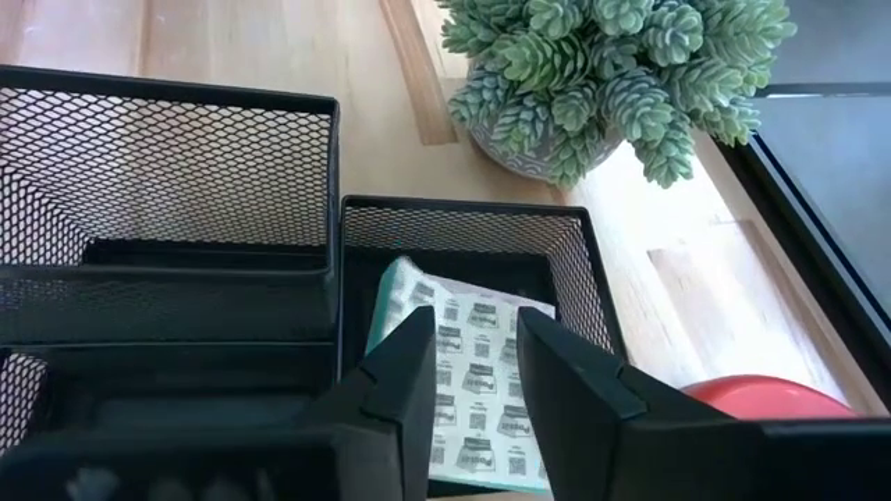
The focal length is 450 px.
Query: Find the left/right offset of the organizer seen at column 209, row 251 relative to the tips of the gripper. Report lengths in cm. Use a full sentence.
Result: The side-to-side move that centers the gripper on the organizer seen at column 209, row 251 is 11.2 centimeters left.
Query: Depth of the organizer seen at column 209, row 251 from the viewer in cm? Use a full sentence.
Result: The range from the camera to the organizer seen at column 209, row 251 is 19.6 centimeters.
